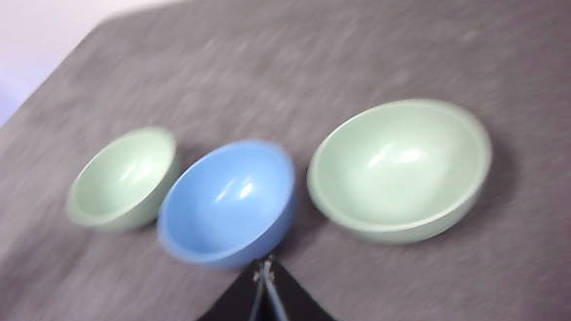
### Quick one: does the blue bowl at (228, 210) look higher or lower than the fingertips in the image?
higher

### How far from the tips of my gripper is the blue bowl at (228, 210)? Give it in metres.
0.329 metres

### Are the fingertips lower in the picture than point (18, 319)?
no

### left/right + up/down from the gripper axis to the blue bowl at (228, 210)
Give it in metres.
0.038 metres left / 0.119 metres down

